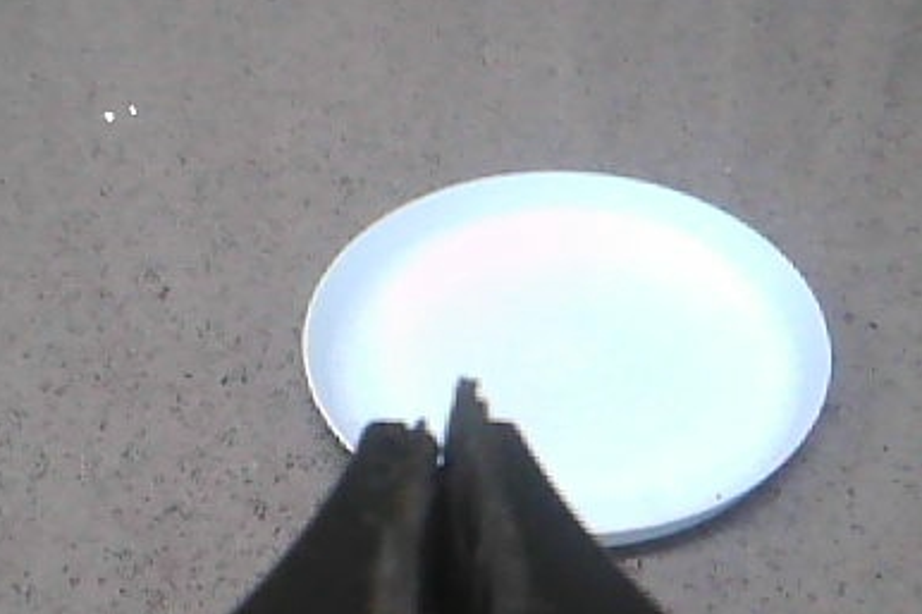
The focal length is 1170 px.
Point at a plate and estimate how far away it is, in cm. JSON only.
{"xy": [653, 345], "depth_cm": 43.7}
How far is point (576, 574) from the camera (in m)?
0.088
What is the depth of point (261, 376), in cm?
43.3
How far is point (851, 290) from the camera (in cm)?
45.6
